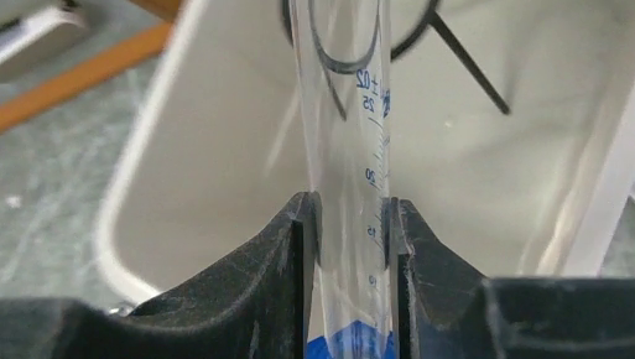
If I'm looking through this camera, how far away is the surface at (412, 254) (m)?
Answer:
0.100 m.
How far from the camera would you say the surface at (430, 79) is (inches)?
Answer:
14.1 in.
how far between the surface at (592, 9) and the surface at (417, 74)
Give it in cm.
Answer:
11.9 cm.
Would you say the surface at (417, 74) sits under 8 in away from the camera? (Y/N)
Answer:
N.
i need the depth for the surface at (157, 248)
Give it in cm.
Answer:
28.2 cm.
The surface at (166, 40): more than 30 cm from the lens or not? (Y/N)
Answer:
Y.
